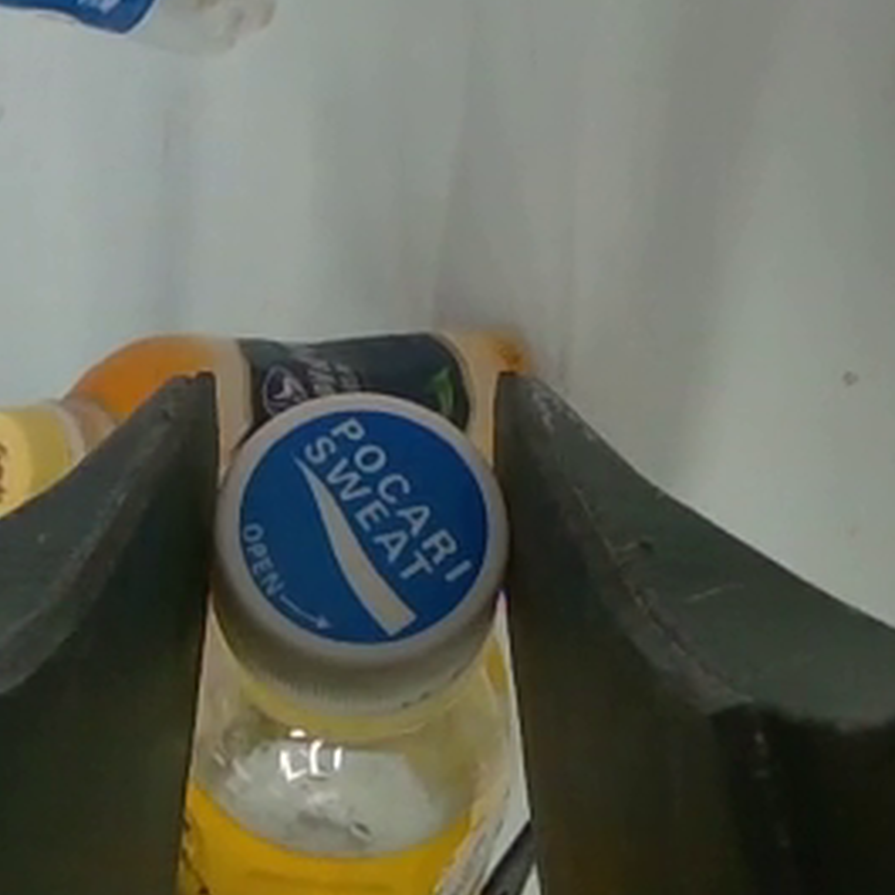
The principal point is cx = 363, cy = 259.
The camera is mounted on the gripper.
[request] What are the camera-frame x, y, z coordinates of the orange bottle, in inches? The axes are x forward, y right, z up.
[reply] (12.8, -3.3, -1.9)
